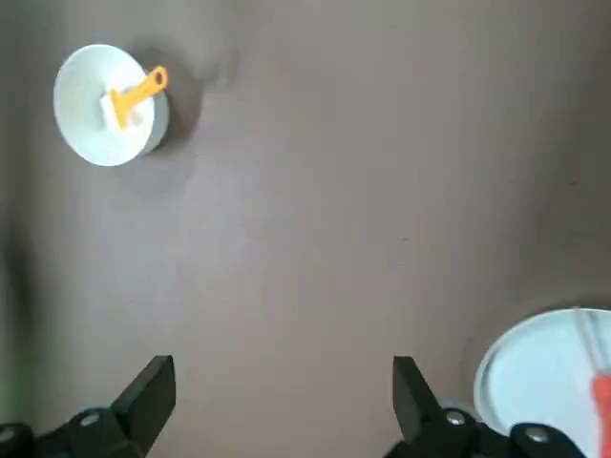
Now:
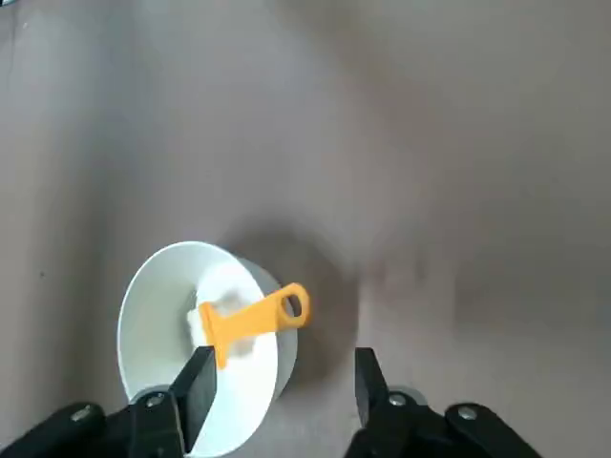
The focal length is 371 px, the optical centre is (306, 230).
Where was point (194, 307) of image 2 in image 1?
[105, 94]
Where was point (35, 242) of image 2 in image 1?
out of view
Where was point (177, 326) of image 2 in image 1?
[93, 107]
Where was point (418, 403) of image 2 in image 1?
on the gripper
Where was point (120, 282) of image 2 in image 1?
[46, 81]
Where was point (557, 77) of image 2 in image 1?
out of view
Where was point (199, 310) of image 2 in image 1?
[108, 96]
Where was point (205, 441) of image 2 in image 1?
[115, 161]
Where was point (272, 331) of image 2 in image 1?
[149, 97]
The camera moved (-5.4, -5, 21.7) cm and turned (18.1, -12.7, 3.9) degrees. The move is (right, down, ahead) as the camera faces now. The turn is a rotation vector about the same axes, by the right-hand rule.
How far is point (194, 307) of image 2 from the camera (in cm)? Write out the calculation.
In image 1: (105, 94)
Lens distortion: small
Corrected for the turn = (105, 94) rotated by (-18.1, 12.7, -3.9) degrees = (206, 232)
Parallax in y = 232 - 307 = -75 px
Pixels from centre = 232 - 230 = 2 px
Depth = (focal length * move down - pixels from centre * move ahead) / parallax = (371 * (-5) - 2 * 21.7) / (-75) = (-1855 - 43.4) / (-75) = -1898.4 / (-75) = 25.3 cm
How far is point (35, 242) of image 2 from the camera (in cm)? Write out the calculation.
In image 1: out of view, so can't triangulate
Estimated depth ≈ 36.2 cm
